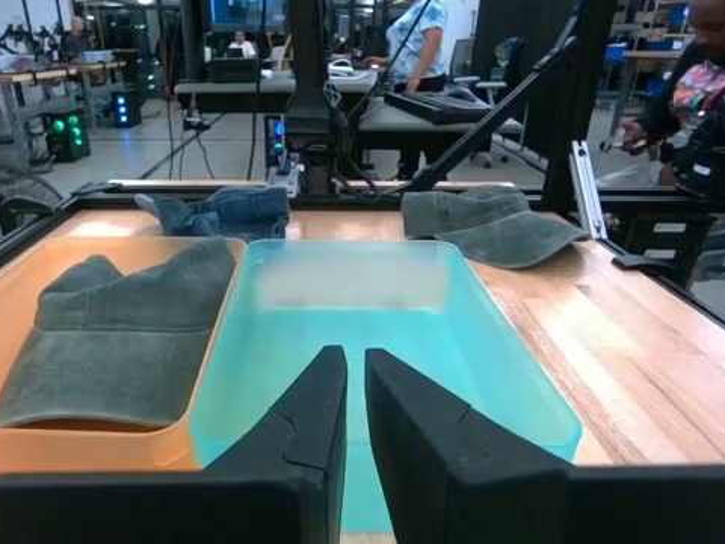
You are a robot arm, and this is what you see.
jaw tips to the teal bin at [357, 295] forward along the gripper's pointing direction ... 0.339 metres
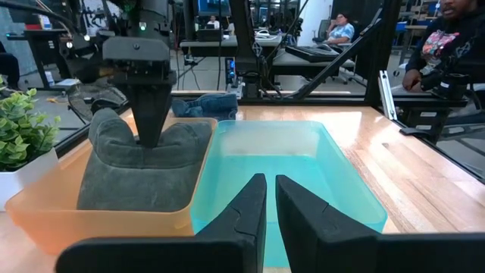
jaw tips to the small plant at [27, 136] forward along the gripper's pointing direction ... 0.198 metres
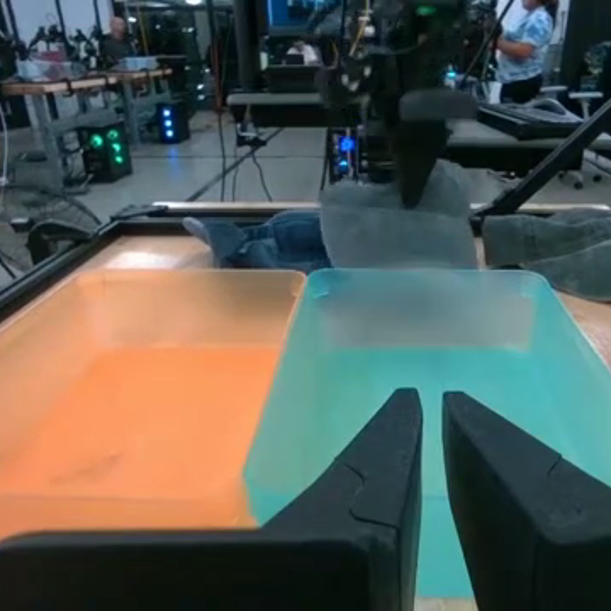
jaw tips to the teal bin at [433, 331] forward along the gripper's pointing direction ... 0.339 metres
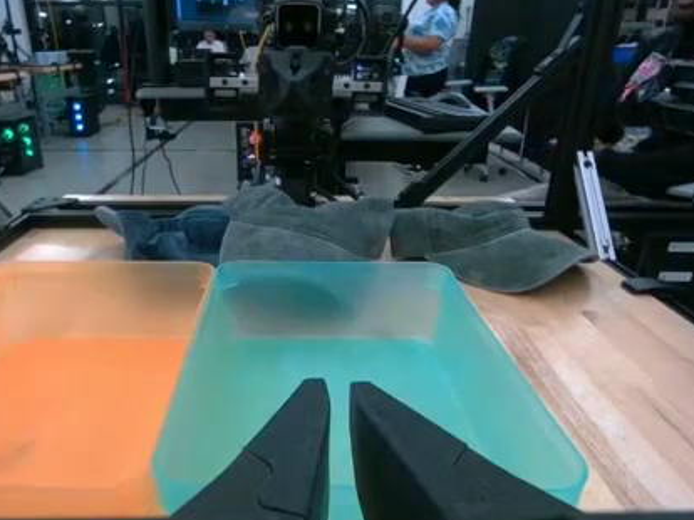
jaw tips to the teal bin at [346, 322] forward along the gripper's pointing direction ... 0.339 metres
